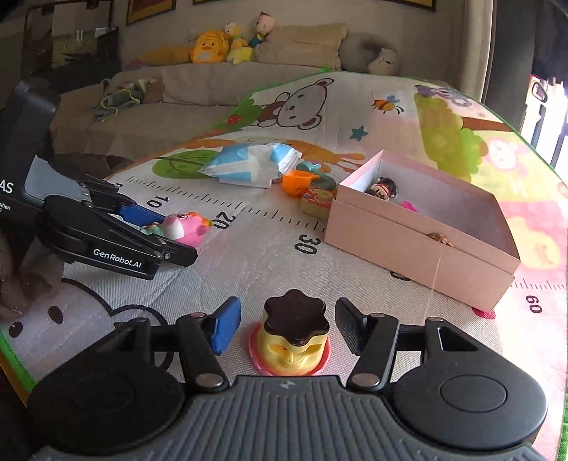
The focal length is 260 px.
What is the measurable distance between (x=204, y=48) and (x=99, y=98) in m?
1.02

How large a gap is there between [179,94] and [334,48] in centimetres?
101.0

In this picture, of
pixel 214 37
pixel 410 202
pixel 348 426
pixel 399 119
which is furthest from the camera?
pixel 214 37

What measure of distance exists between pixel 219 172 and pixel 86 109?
81.39 inches

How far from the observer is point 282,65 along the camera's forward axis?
3.754ft

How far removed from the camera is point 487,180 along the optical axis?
0.40m

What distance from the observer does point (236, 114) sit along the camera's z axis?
85.9cm

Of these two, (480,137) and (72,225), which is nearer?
(72,225)

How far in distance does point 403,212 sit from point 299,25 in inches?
60.21

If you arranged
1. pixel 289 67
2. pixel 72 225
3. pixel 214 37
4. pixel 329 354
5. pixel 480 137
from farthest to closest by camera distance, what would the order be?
pixel 214 37, pixel 289 67, pixel 480 137, pixel 329 354, pixel 72 225

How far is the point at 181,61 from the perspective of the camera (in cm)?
139.5

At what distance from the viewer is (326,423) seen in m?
0.04

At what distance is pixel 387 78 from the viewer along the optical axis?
641mm

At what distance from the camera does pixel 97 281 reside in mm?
192

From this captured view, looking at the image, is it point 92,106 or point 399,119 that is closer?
point 399,119

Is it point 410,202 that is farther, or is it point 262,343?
point 410,202

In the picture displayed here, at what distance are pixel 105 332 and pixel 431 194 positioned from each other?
43.9 centimetres

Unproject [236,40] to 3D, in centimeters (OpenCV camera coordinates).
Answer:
(-31.6, -125.3, 130.1)

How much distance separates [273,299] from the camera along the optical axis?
13.7 cm

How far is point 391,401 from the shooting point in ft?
0.16

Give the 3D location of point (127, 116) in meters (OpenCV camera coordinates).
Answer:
(-0.864, -0.667, 1.134)

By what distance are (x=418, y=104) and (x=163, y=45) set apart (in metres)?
2.06

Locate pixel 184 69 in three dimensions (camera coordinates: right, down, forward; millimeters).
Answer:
(-662, -1098, 1362)
